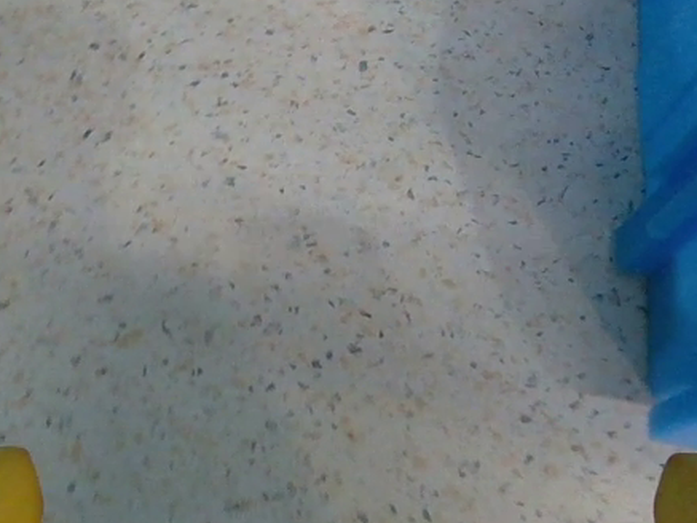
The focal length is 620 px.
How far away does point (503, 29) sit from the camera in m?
0.248

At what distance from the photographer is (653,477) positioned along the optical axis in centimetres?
17.7

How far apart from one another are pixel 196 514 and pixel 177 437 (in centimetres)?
2.1

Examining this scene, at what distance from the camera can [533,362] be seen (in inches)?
7.41

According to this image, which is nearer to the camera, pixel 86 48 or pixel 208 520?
pixel 208 520

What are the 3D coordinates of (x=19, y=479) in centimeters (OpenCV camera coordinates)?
(-4.7, 3.1, 8.8)

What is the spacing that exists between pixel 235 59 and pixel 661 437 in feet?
0.601

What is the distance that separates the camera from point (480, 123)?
0.226 m

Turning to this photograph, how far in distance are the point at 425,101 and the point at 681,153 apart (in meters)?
0.088

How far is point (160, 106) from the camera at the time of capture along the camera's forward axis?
0.216m

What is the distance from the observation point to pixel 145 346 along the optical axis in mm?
178

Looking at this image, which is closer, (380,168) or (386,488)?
(386,488)

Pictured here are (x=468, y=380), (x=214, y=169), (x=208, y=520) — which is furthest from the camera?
(x=214, y=169)

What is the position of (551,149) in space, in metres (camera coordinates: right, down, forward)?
(0.073, -0.040, 0.224)

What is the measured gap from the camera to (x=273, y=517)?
16.2cm

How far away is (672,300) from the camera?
7.20 inches

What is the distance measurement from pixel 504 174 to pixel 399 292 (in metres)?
0.060

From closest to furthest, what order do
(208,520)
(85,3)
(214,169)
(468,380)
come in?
(208,520) → (468,380) → (214,169) → (85,3)

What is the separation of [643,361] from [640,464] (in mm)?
32

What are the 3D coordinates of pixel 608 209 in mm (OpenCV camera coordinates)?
(90, -18, 215)

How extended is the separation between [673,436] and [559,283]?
62mm

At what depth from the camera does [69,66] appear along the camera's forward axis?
0.720ft
